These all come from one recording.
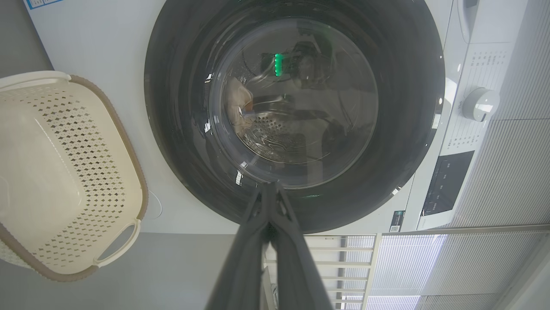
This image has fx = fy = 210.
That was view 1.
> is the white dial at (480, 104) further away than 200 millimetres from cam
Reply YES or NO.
YES
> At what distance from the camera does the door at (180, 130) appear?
approx. 350 millimetres
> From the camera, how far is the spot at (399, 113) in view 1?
approx. 319 millimetres
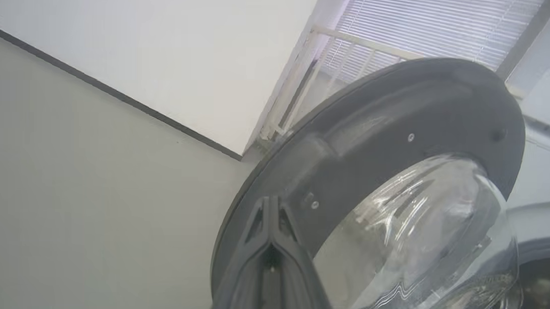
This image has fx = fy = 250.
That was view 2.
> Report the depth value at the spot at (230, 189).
approx. 1183 millimetres
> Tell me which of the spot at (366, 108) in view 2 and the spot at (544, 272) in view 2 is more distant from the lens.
the spot at (544, 272) in view 2
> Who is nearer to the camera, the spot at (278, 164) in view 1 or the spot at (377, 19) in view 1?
the spot at (377, 19) in view 1
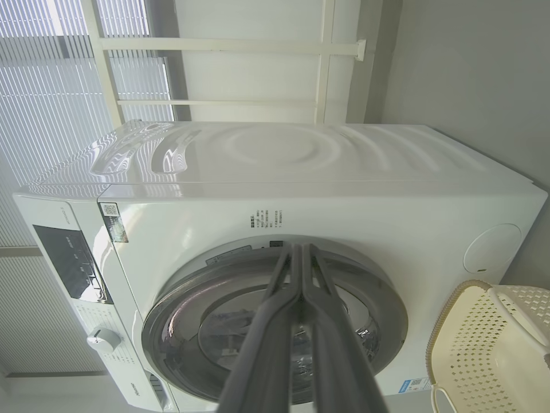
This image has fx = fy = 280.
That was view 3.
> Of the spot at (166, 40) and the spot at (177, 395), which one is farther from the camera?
the spot at (166, 40)
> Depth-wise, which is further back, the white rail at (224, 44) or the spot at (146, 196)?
the white rail at (224, 44)
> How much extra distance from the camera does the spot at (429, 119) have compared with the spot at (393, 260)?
approx. 293 millimetres
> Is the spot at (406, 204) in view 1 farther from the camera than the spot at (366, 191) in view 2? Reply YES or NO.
YES
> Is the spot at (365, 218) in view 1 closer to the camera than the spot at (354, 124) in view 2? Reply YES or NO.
NO
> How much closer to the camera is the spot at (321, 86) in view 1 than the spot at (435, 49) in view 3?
337 millimetres
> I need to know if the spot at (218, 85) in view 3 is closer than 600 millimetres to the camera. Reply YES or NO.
NO
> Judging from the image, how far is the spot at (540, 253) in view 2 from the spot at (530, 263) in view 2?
approx. 35 millimetres
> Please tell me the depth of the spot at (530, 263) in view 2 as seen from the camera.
approx. 396 millimetres
